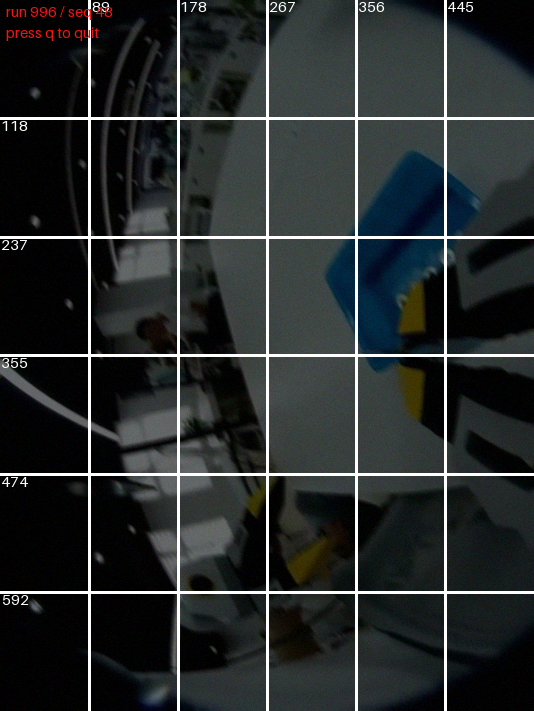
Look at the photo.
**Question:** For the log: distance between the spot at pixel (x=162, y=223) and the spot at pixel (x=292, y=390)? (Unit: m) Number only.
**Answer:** 6.58

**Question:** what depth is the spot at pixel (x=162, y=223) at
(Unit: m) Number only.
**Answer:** 5.01

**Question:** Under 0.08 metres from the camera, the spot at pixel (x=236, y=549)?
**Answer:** No.

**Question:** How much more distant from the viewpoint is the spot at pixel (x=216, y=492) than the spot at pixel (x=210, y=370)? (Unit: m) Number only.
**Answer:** 1.29

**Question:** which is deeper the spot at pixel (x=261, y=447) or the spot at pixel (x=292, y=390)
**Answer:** spot at pixel (x=261, y=447)

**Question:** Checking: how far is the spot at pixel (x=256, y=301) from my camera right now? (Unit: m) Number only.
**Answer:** 0.57

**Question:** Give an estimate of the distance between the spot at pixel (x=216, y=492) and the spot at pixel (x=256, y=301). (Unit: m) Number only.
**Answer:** 4.07

